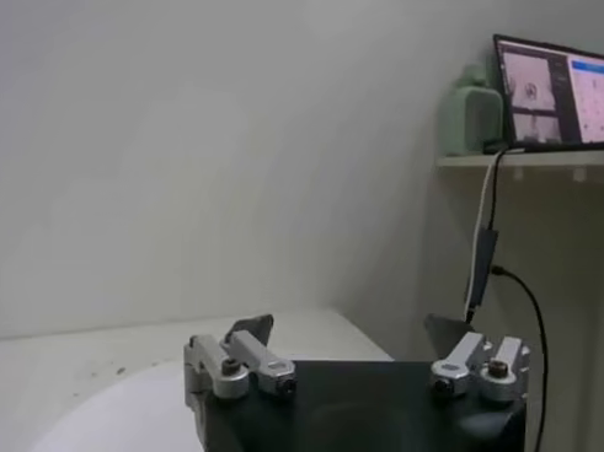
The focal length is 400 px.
Prompt: Tell me if the point at (9, 328) is beyond 110 centimetres from the camera.
Response: No

Prompt: Please determine how far apart the point at (524, 124) and the point at (9, 328) are.
Response: Around 96 centimetres

Prompt: Distance of the point at (169, 403) relative to the point at (33, 332)?
Response: Around 31 centimetres

Prompt: Work out how much farther the point at (149, 163) lies from the camera than the point at (169, 403) does.
Response: Around 20 centimetres

Prompt: Does the point at (33, 332) fall at a range of less than 30 centimetres from the camera?
Response: No

